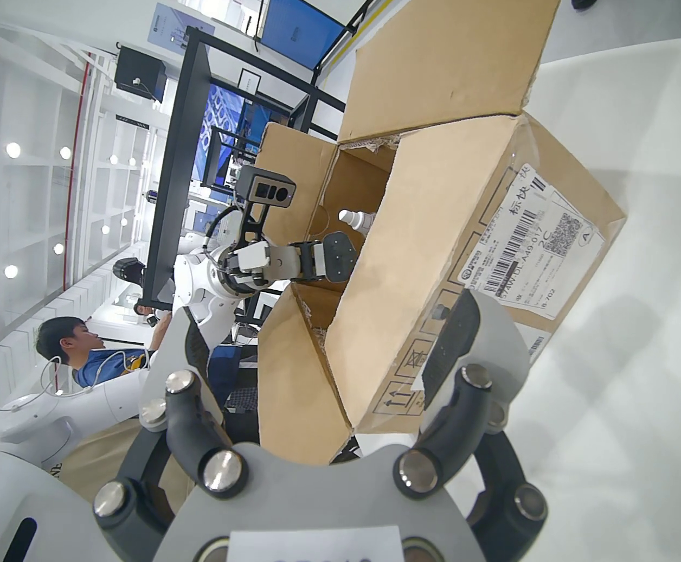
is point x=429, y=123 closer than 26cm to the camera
yes
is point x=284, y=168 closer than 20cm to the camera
no
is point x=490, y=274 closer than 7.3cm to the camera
no
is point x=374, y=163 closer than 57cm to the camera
yes
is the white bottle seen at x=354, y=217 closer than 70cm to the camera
yes
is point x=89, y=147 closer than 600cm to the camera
yes
